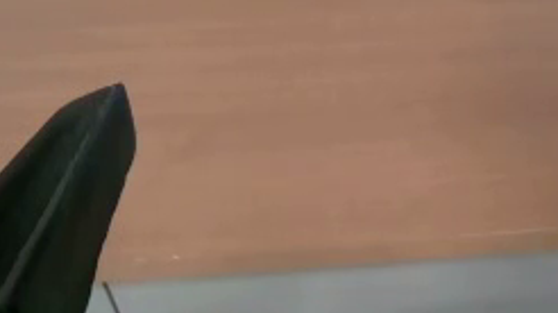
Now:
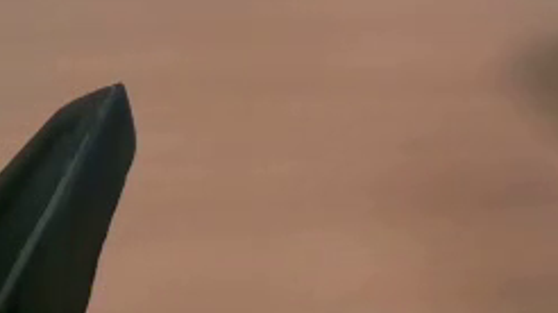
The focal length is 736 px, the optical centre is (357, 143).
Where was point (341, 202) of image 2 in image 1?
[397, 113]
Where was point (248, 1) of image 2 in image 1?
out of view
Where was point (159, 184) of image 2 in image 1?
[208, 99]
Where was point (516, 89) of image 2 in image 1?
out of view
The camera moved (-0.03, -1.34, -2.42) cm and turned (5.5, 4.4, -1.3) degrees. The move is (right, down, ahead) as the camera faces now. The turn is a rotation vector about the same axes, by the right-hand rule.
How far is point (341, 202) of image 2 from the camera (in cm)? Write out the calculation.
Match in image 1: (397, 113)
Lens distortion: small
Without the rotation = (397, 113) rotated by (-5.5, -4.4, 1.3) degrees = (340, 184)
Disparity in y = 184 - 202 = -18 px
Pixels from centre = 184 - 143 = 41 px
Depth = (focal length · move down - pixels from centre · move ahead) / disparity = (736 · (-1.34) - 41 · (-2.42)) / (-18) = (-986.24 - (-99.22)) / (-18) = -887.02 / (-18) = 49.3 cm
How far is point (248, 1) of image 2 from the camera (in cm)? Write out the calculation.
Match in image 1: out of view, so can't triangulate
Depth ≈ 72.2 cm
